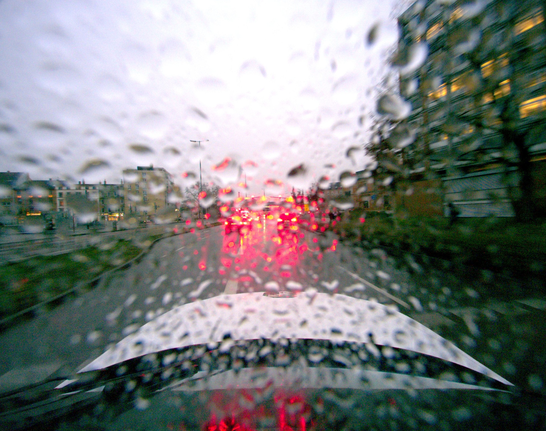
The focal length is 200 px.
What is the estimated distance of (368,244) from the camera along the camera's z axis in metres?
9.86

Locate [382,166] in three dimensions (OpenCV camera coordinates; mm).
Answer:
(4500, -2013, 8735)

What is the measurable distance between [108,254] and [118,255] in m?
0.58

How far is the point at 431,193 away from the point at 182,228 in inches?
1176

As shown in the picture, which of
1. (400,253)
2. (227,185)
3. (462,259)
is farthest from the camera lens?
(227,185)

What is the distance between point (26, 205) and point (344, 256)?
124 m

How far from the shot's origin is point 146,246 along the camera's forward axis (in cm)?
1006

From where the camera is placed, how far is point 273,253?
8089 millimetres

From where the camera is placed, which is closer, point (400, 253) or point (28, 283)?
point (28, 283)

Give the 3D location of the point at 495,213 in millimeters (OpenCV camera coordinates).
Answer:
(21542, -55, 20120)

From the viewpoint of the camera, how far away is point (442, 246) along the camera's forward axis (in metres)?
6.37

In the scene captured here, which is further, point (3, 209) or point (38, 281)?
point (3, 209)

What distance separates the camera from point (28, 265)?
630cm

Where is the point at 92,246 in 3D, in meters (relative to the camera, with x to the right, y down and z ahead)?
(-8.82, 1.52, 9.76)

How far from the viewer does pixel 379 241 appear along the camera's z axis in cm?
927

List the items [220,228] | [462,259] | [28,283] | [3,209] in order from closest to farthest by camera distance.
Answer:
[28,283]
[462,259]
[220,228]
[3,209]

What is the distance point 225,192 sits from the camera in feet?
164

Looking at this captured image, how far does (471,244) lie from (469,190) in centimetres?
2288

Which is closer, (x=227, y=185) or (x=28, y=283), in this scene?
(x=28, y=283)

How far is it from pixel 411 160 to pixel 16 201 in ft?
418

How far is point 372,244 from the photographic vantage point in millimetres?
9462

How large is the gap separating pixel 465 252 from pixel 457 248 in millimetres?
201

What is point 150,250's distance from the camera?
9.39 metres
